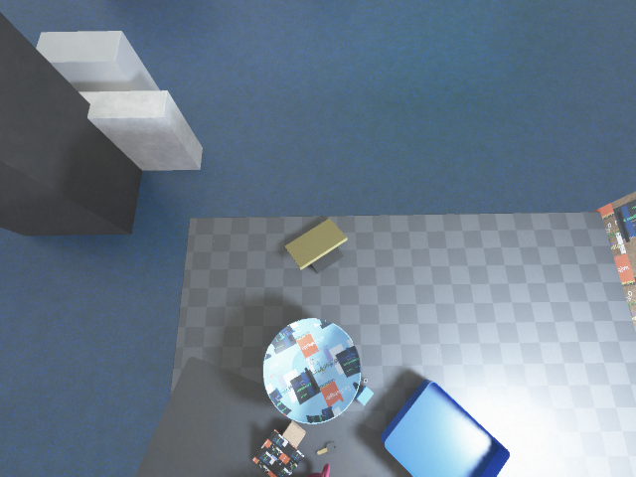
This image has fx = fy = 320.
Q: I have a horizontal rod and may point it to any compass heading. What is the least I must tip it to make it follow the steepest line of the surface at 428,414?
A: 0 degrees
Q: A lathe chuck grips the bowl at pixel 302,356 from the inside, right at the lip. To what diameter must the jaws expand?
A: 9 inches
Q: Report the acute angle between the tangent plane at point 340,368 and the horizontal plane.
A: 29 degrees
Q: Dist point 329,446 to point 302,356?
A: 8 inches
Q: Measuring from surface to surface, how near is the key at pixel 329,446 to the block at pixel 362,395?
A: 4 inches
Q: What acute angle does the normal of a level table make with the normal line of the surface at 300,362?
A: 0 degrees
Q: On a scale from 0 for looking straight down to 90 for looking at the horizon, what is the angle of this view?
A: 17 degrees
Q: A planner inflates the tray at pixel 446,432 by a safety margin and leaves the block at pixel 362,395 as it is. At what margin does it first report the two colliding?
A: 3 inches
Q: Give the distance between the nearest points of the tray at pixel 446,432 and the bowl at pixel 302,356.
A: 4 inches
